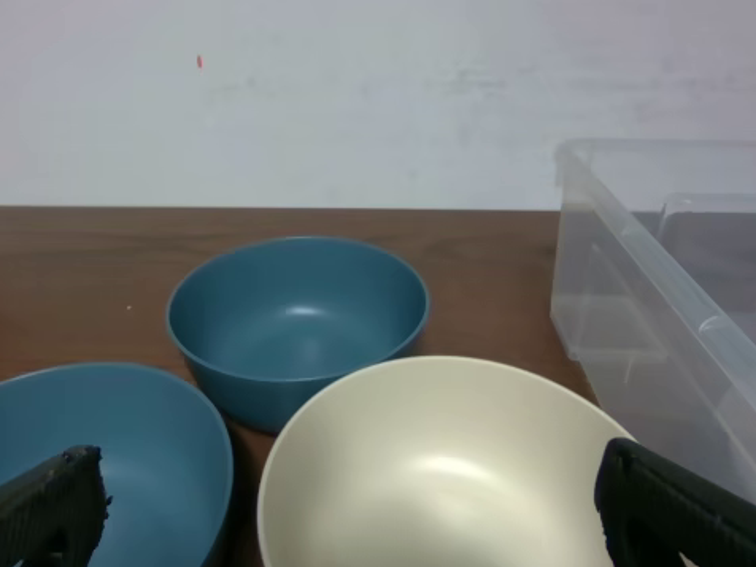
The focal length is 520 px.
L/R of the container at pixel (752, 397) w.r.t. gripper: Right.
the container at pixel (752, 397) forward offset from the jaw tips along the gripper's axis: 6 centimetres.
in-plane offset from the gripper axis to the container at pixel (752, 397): Right by 13 centimetres, down by 3 centimetres.
